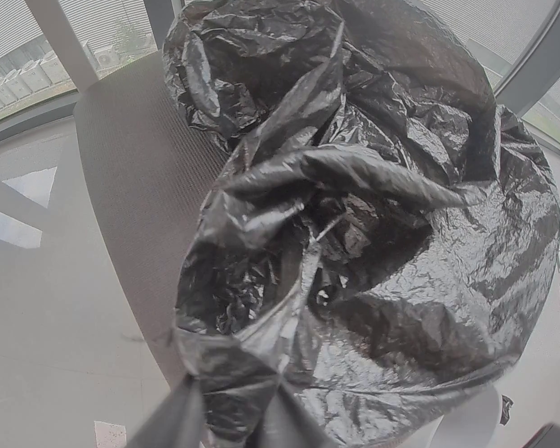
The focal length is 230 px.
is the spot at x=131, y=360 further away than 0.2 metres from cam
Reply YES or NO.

YES.

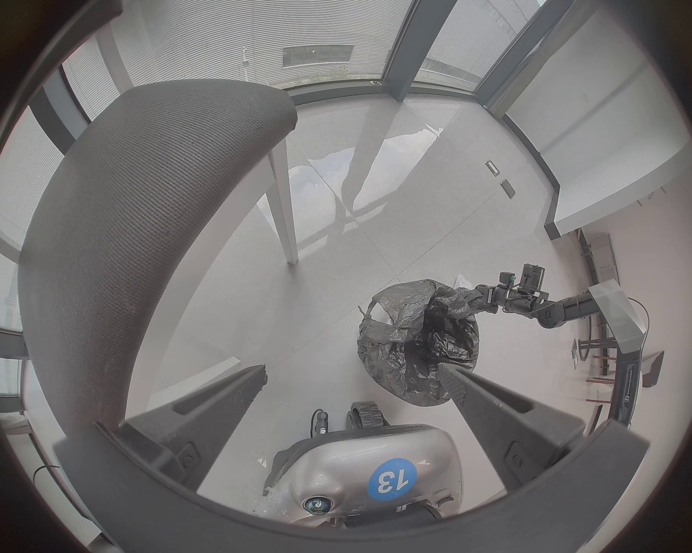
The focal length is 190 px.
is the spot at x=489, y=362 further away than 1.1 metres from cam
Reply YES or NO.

NO.

